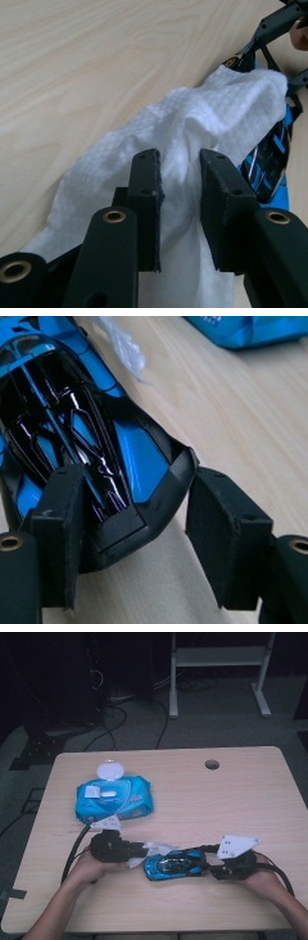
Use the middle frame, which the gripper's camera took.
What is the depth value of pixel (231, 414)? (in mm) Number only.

222

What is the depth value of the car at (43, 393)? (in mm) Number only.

108

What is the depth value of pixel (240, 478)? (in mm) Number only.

189

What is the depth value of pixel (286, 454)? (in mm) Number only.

214

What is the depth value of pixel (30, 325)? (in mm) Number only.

131

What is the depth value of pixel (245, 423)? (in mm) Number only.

221

